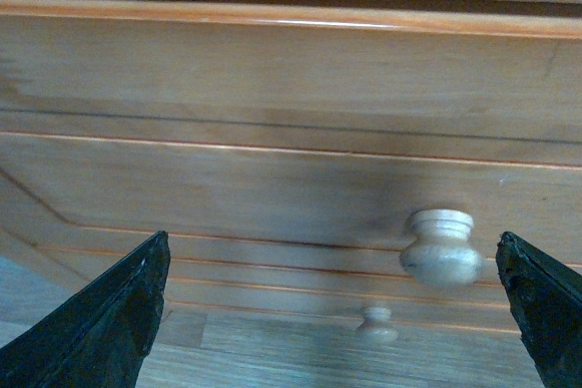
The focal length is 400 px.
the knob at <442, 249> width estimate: 0.7in.
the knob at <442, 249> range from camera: 4.3in.
